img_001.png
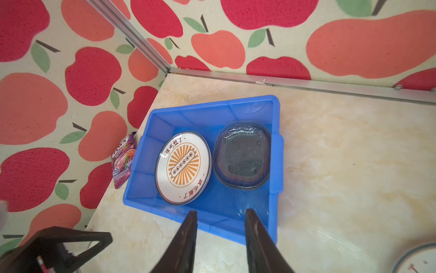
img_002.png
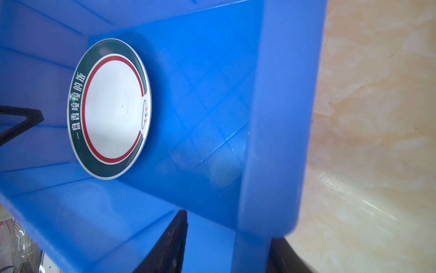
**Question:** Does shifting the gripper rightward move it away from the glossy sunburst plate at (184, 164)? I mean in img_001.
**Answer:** yes

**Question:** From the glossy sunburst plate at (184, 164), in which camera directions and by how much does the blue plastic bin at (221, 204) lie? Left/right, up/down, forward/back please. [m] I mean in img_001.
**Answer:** right by 0.103; down by 0.077; back by 0.056

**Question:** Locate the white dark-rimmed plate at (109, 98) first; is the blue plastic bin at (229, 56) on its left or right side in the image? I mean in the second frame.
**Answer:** right

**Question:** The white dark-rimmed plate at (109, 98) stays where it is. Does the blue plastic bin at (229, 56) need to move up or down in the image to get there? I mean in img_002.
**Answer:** down

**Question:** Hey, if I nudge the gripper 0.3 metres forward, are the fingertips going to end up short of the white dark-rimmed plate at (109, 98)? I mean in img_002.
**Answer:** no

